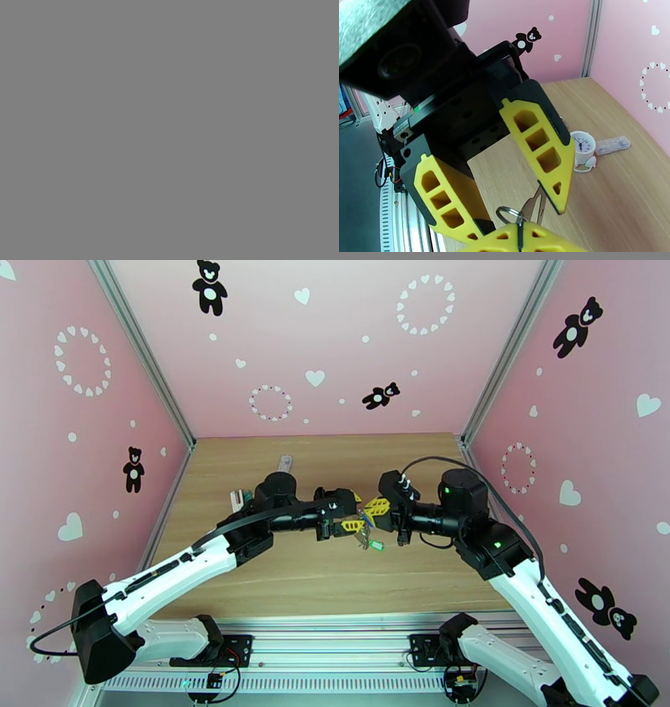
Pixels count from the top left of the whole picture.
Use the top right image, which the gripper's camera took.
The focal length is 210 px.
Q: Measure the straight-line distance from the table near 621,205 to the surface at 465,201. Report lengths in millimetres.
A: 464 millimetres
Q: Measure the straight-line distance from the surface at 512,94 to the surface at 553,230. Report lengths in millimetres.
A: 388 millimetres
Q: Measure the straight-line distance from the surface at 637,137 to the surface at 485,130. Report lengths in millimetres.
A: 635 millimetres
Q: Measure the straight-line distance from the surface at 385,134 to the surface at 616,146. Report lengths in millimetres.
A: 617 millimetres
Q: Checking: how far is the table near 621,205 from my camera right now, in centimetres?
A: 42.6 centimetres
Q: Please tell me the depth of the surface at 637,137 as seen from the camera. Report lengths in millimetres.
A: 595 millimetres
